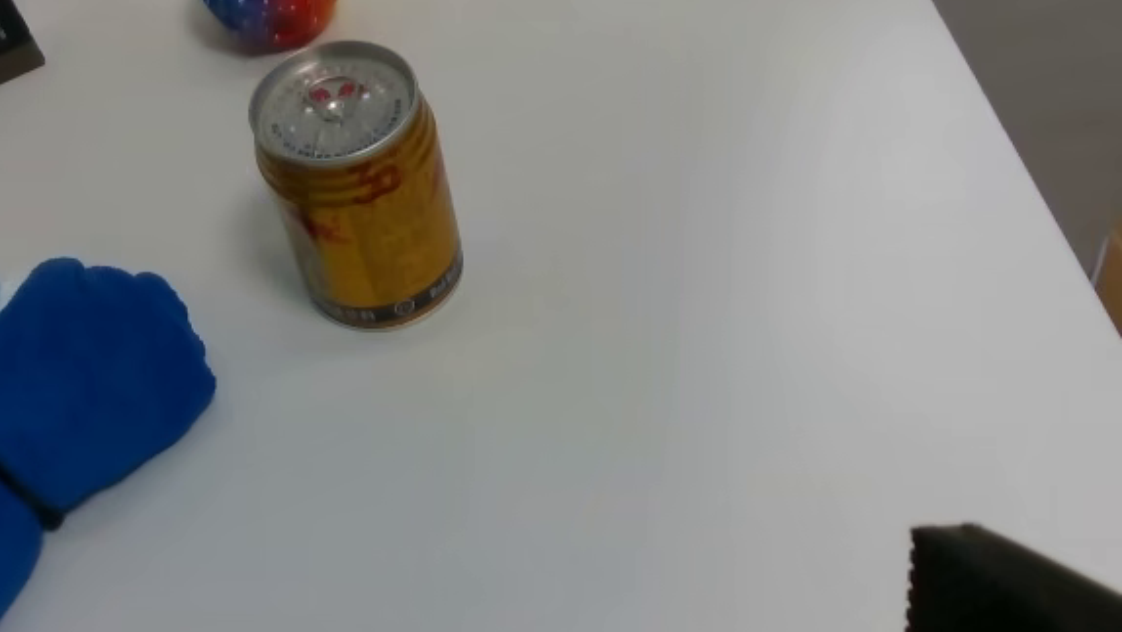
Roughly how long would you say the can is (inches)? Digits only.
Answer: 4.3
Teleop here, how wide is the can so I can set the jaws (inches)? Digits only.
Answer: 2.4
